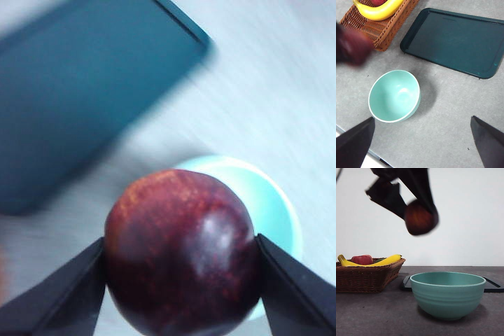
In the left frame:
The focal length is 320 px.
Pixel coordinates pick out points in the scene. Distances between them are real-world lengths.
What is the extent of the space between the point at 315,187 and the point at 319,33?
19.2cm

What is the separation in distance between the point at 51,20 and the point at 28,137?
0.421ft

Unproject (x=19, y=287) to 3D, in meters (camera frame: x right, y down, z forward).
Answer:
(-0.117, 0.094, 0.257)

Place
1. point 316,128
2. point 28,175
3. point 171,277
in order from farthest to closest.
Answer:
point 316,128
point 28,175
point 171,277

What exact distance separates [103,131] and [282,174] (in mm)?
180

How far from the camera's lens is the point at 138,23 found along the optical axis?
34.2cm

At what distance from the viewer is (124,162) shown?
298mm

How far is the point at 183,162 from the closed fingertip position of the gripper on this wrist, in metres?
0.186

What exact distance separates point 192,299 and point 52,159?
0.749 ft

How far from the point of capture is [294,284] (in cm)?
8.3

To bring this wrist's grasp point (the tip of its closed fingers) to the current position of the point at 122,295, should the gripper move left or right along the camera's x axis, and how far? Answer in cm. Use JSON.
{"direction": "left", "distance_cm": 2.1}

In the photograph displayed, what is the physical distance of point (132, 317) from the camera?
3.93 inches

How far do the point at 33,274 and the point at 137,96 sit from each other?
182mm

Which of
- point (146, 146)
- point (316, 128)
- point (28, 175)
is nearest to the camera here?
point (28, 175)

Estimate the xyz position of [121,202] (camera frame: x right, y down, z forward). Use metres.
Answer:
(-0.016, 0.012, 0.112)

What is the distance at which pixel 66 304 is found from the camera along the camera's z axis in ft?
0.278

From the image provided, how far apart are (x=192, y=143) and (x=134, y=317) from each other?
8.93 inches

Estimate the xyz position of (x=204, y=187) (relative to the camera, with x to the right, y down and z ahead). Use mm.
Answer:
(12, 6, 106)

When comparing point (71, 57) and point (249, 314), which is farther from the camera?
point (71, 57)

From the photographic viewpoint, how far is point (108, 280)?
0.354ft

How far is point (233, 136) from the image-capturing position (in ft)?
1.049

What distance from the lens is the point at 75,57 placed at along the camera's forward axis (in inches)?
12.61

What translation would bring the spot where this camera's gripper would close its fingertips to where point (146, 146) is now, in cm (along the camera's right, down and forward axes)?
(-2.7, -5.0, 18.3)

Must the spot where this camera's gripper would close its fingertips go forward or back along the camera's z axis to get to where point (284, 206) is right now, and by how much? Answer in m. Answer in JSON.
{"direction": "forward", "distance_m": 0.124}

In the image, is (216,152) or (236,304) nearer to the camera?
(236,304)

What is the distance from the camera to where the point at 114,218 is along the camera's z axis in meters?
0.109

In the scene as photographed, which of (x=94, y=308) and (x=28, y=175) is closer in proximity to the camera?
(x=94, y=308)
